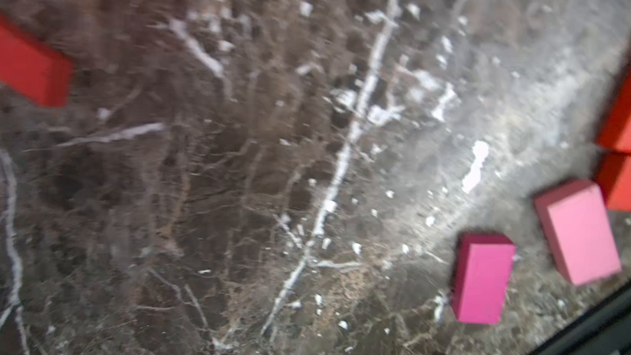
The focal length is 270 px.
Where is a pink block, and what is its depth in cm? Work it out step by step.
Pixel: (570, 209)
Edges: (563, 185), (594, 279)
Size in the image = √((594 - 563)² + (279 - 185)²) = 99 px
Real size ≈ 6.3 cm
Distance = focal length × real size / size in the image = 270 × 6.3 / 99 = 17.2 cm
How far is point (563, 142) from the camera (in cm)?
16.6
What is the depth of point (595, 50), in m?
0.148
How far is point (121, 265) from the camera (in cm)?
23.0
